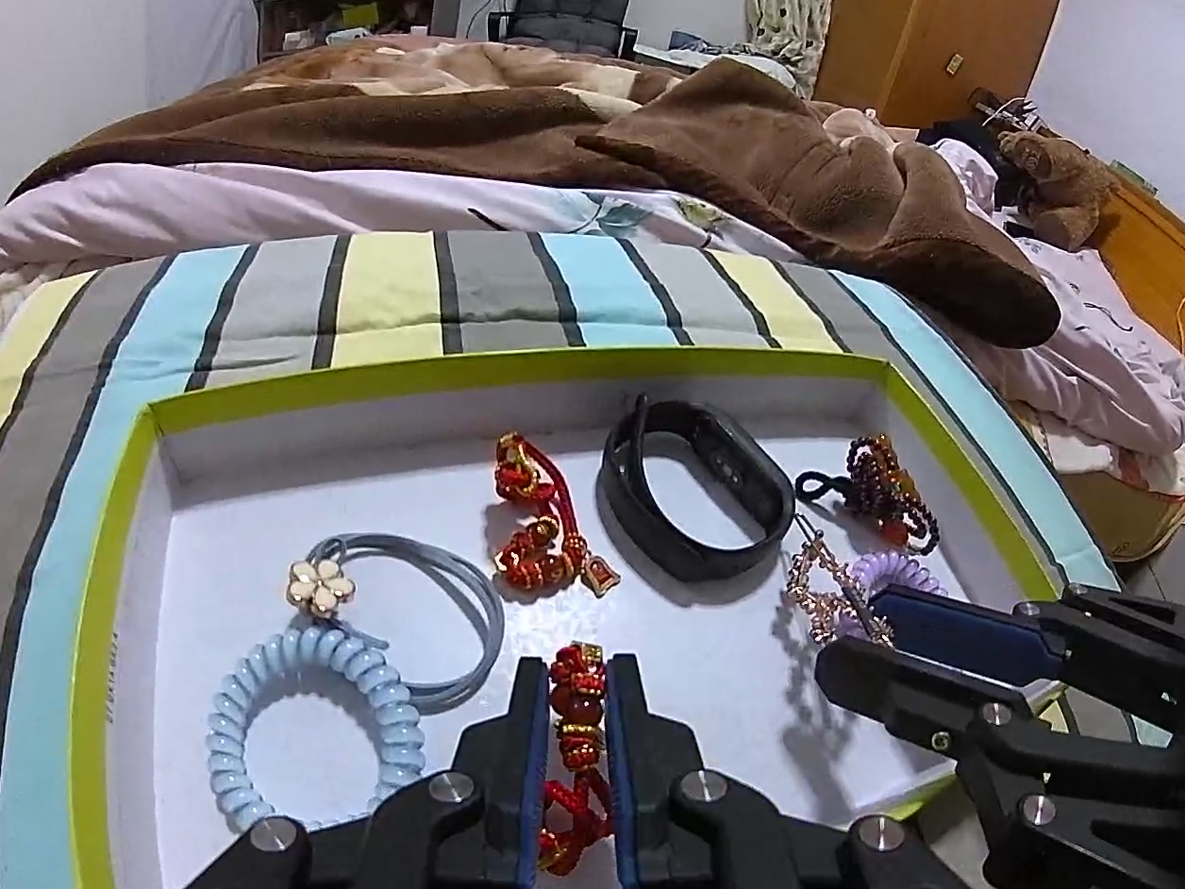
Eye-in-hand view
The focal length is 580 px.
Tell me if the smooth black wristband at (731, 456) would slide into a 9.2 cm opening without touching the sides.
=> yes
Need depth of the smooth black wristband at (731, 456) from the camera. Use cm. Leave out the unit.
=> 18.3
